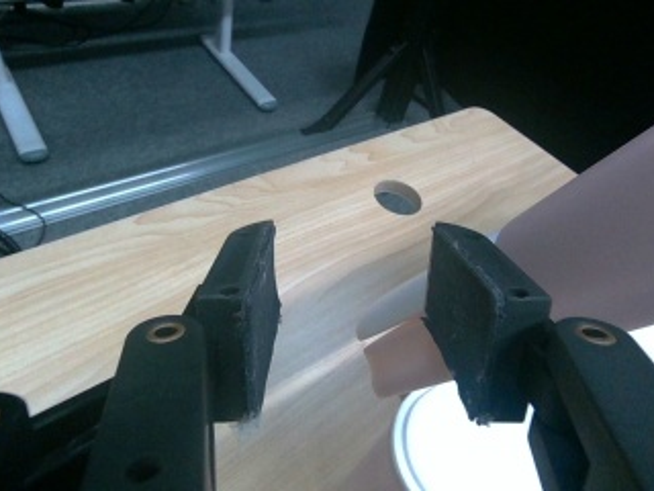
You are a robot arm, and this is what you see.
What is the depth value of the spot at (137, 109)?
around 144.0cm

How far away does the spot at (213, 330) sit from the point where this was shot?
around 7.5cm

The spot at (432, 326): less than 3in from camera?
no

